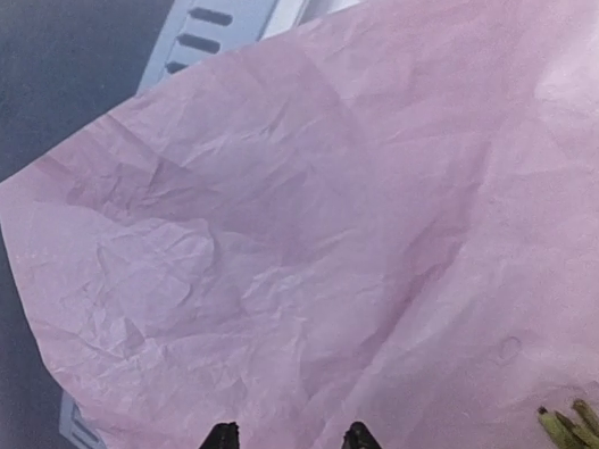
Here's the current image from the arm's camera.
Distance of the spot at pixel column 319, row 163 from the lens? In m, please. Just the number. 0.115
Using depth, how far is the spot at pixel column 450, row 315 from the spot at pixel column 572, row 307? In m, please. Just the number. 0.045
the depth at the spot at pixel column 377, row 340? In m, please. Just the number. 0.122
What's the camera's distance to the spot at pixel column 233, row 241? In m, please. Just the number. 0.124
